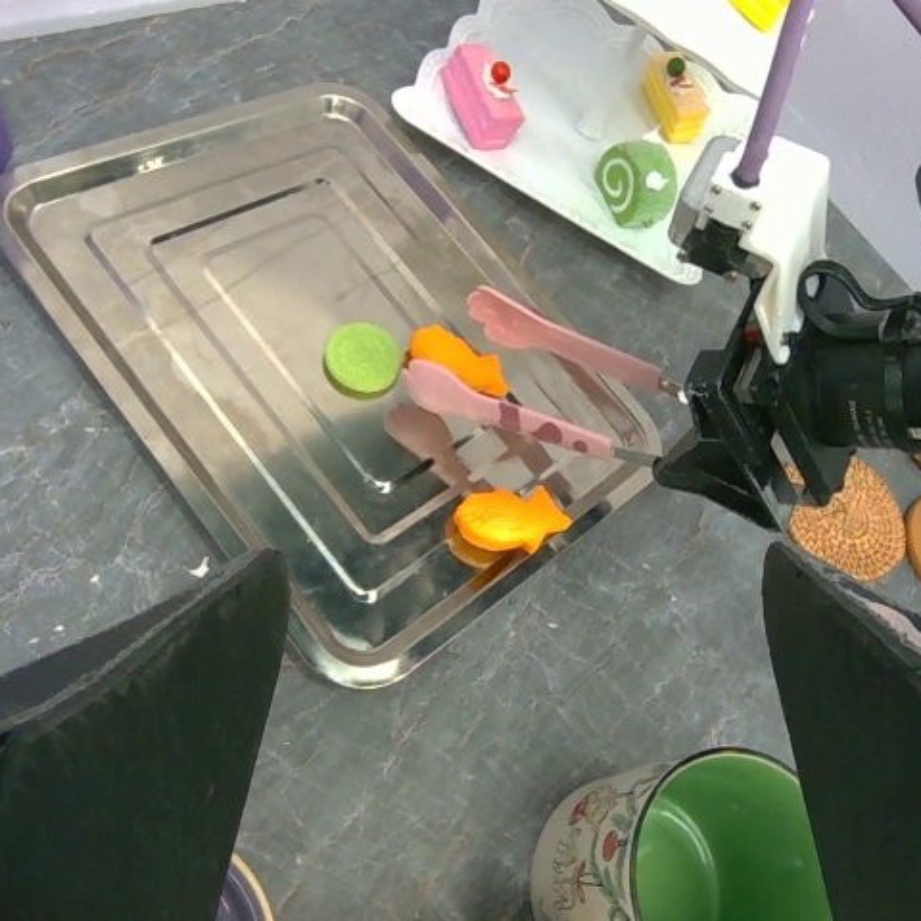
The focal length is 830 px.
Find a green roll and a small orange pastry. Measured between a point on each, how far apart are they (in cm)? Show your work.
Green roll: at (636, 173), depth ≈ 57.9 cm
Small orange pastry: at (438, 346), depth ≈ 47.2 cm
Gap across the image ≈ 18.5 cm
Depth gap = 57.9 - 47.2 = 10.7 cm
Total distance = sqrt(gap across the image^2 + depth gap^2) = sqrt(18.5^2 + 10.7^2) = 21.4 cm
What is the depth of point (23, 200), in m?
0.448
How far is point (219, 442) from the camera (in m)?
0.431
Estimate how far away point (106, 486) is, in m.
0.404
